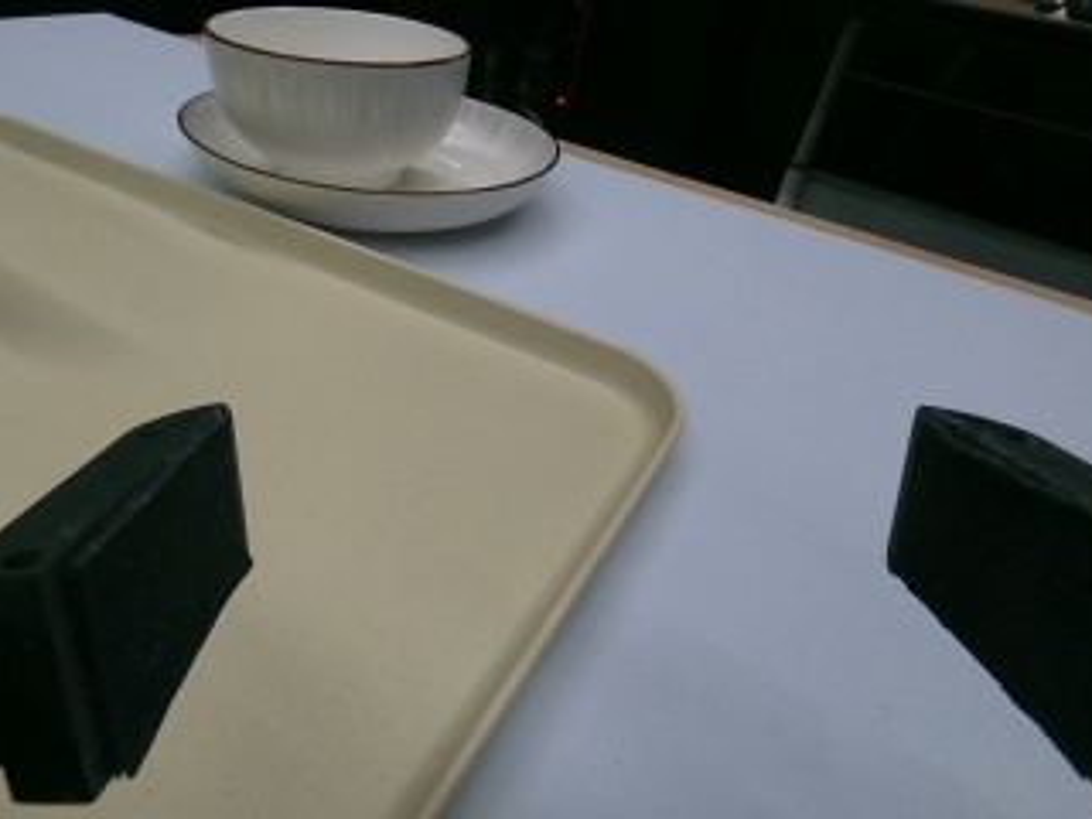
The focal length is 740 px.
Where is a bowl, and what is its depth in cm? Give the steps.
Position in the image: (339, 80)
Edges: (214, 84), (456, 109)
Apparent size = √((456 − 214)² + (109 − 84)²) = 243 px
Real size ≈ 9.9 cm
Depth = focal length × real size ÷ apparent size = 740 × 9.9 ÷ 243 = 30.1 cm
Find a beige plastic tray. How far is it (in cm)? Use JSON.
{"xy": [52, 298], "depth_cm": 24.7}
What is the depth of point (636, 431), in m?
0.225
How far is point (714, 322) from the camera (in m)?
0.300
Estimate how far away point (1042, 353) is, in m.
0.318
